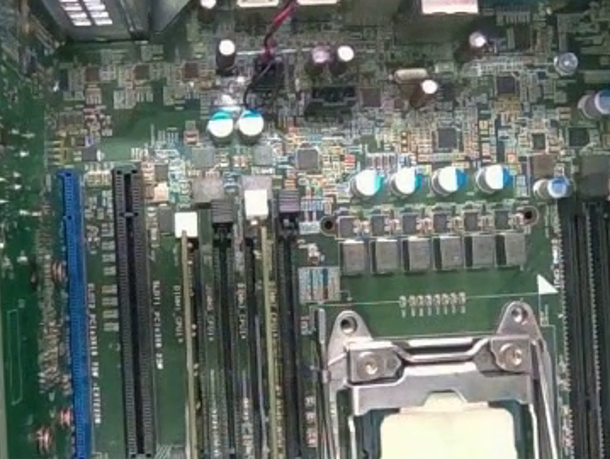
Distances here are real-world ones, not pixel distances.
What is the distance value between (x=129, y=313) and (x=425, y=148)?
11.0 cm

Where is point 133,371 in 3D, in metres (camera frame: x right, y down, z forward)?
(-0.054, 0.045, 0.208)

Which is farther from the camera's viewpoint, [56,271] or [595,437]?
[595,437]

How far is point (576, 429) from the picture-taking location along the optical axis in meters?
0.226

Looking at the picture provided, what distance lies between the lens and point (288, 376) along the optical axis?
0.215m

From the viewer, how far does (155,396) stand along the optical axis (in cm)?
21.0

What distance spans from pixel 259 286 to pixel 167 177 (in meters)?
0.046

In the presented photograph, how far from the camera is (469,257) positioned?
0.221m

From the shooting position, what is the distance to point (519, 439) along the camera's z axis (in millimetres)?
221

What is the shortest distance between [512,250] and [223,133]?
0.325ft

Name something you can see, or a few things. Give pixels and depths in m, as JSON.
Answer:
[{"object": "silver CPU socket", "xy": [439, 400], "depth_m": 0.216}]

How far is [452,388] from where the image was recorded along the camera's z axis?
21.6cm

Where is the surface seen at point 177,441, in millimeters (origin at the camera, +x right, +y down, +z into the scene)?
(-41, 68, 211)

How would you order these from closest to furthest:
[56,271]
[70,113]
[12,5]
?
[12,5] → [56,271] → [70,113]

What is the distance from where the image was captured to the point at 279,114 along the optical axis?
0.220 metres

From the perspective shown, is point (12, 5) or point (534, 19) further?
point (534, 19)

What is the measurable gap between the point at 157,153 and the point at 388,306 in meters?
0.090

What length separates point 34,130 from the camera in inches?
6.72
